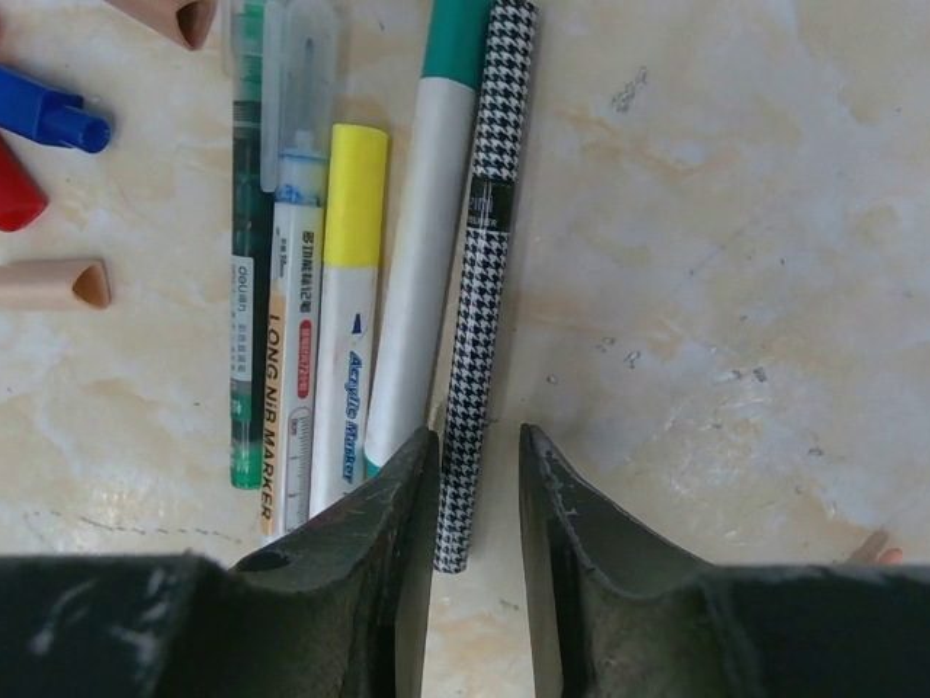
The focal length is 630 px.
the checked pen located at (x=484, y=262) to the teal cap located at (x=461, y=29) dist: 5 centimetres.
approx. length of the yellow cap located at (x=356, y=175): 3 centimetres.
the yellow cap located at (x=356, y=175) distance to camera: 14 centimetres.
